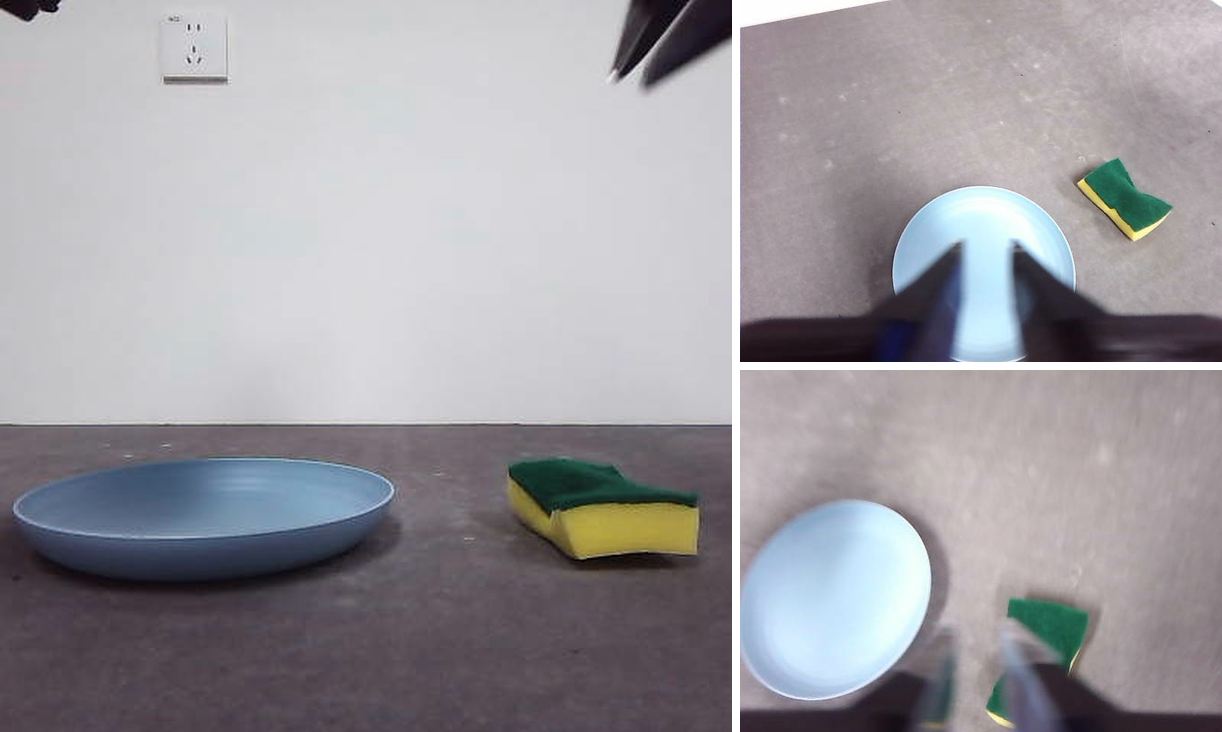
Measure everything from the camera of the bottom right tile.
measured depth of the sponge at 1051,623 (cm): 33.4
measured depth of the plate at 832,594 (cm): 42.0
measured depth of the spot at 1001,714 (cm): 31.5
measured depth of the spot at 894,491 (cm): 46.7
